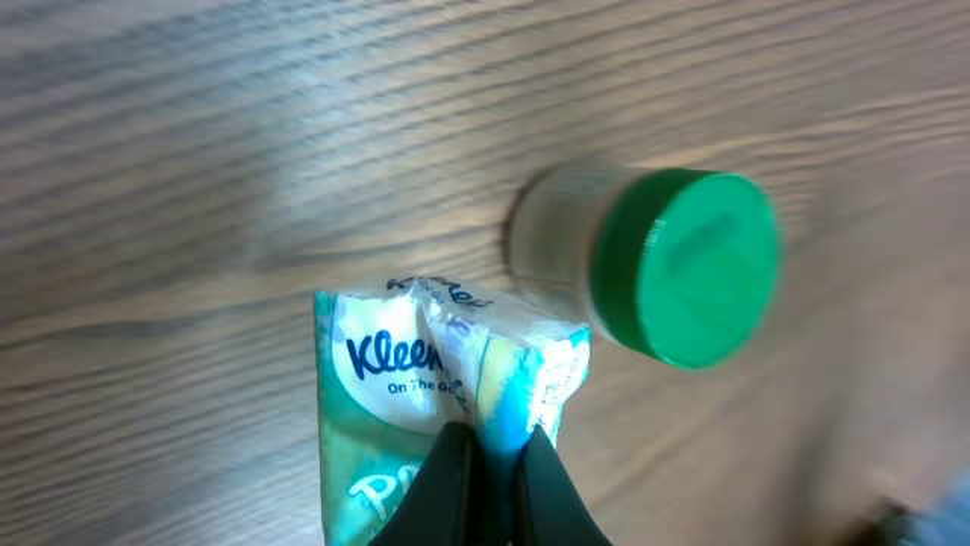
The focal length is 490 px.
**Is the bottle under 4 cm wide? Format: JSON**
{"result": false}

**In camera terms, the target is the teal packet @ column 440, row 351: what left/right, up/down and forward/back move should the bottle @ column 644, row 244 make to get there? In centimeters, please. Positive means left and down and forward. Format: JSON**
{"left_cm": 5.6, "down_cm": 2.3, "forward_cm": -5.4}

